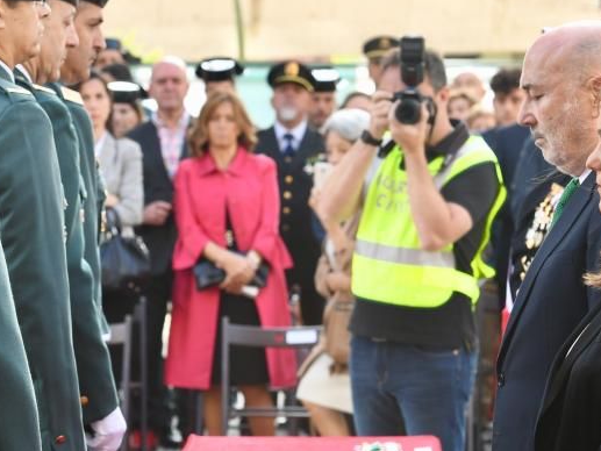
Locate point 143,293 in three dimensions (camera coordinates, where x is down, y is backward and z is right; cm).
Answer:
(34, -812, -79)

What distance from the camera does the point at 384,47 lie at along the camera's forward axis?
27.6ft

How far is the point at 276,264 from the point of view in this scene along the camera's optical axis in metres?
7.83

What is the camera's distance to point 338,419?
20.7ft

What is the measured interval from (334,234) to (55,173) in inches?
98.9

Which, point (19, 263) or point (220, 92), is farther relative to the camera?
point (220, 92)

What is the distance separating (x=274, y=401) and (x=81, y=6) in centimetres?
394

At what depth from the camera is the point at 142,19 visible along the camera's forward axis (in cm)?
2593

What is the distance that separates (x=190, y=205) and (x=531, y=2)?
60.6ft

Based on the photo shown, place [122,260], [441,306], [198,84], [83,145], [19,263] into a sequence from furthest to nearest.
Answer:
[198,84] → [122,260] → [441,306] → [83,145] → [19,263]

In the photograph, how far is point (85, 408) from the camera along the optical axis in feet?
13.1

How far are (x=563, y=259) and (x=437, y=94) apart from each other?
2115mm

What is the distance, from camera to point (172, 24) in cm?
2587

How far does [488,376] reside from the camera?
8502 mm

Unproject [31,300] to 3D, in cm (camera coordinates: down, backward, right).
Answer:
(16, -353, -59)

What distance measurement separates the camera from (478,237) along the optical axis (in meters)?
5.55

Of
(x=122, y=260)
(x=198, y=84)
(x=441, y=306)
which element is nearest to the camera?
(x=441, y=306)

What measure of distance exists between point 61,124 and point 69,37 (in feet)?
1.28

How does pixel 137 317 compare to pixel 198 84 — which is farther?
pixel 198 84

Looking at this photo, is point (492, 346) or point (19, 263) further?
point (492, 346)

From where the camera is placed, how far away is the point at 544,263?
362 centimetres

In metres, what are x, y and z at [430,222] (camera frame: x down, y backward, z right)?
(-0.01, -5.32, 0.43)

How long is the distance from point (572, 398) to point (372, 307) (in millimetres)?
2386
